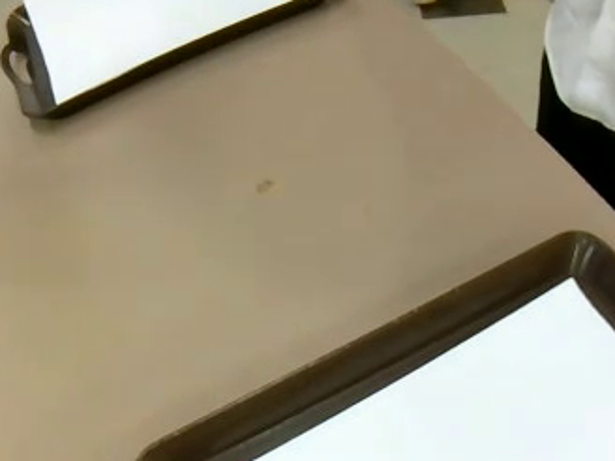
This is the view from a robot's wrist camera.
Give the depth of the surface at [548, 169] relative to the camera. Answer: 568 mm
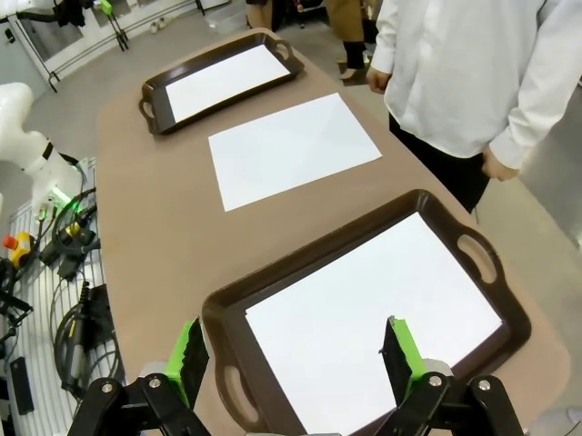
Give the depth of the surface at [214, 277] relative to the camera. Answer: 498 mm
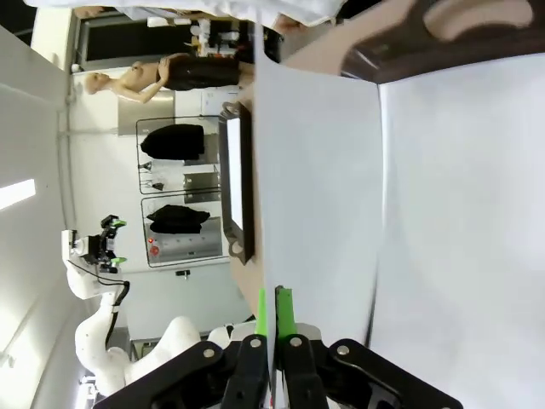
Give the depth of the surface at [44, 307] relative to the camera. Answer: 2740 mm
